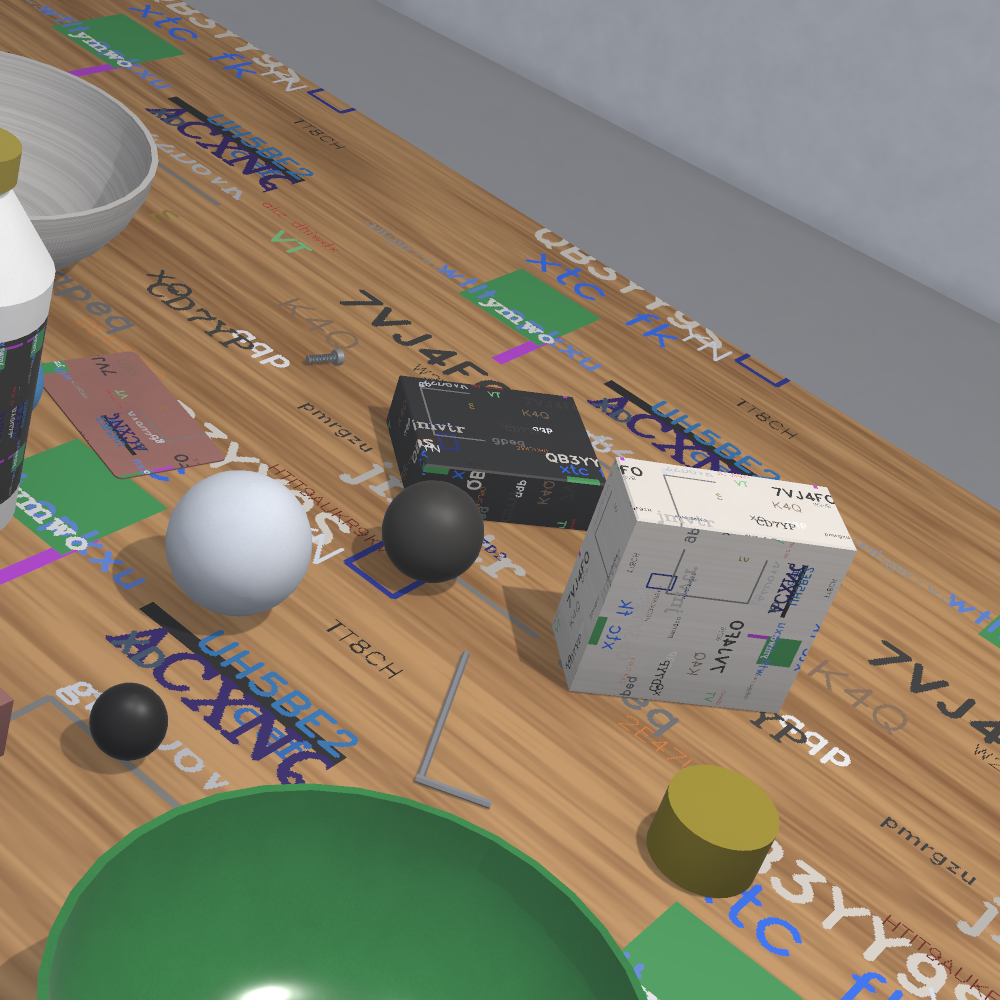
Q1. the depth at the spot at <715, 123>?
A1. Approximately 3535 millimeters

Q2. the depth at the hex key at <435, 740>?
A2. Approximately 728 millimeters

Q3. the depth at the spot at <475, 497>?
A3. Approximately 848 millimeters

